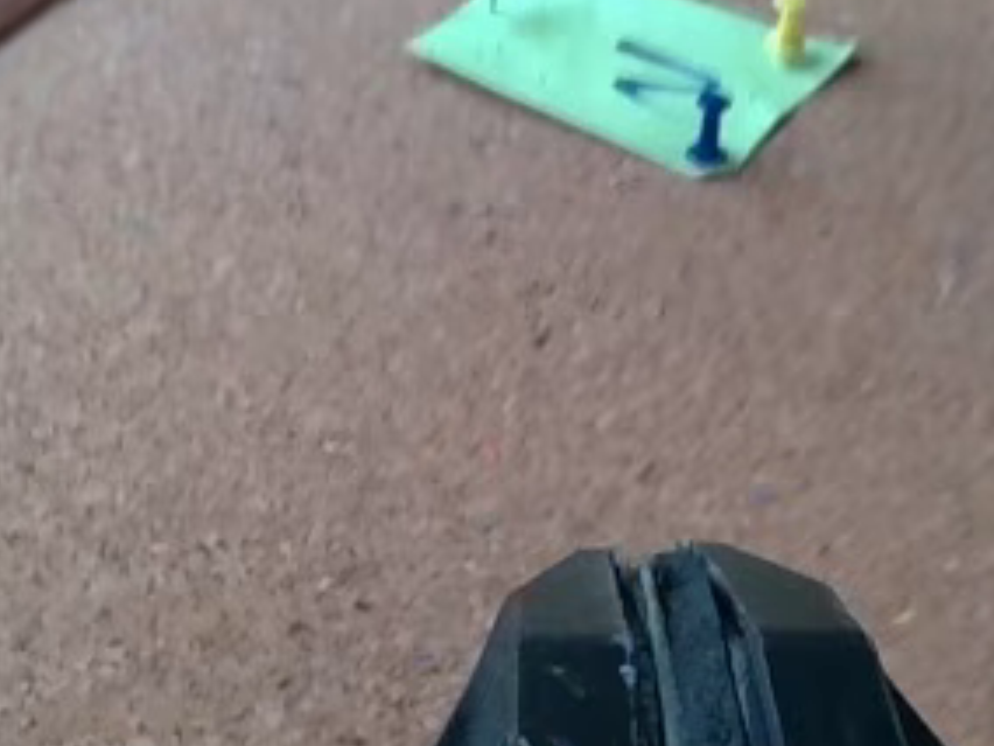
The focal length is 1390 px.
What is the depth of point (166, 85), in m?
0.260
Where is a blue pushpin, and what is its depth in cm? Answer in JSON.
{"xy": [715, 99], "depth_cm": 24.3}
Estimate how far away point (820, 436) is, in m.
0.208
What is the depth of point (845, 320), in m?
0.224
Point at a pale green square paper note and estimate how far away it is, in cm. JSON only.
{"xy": [589, 47], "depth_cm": 27.2}
